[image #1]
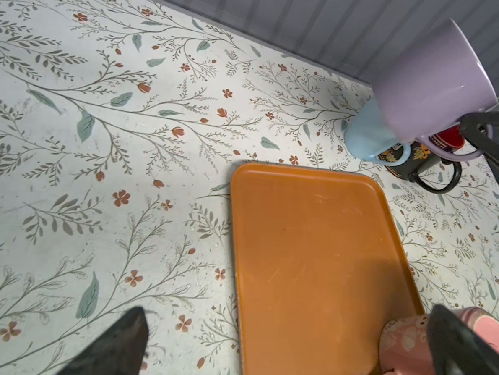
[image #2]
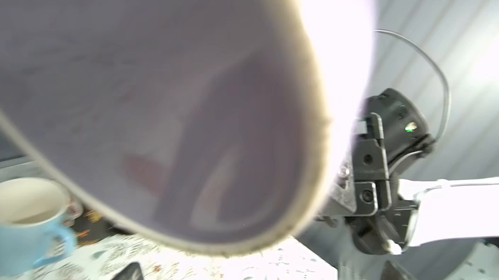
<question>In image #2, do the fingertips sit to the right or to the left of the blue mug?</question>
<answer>right</answer>
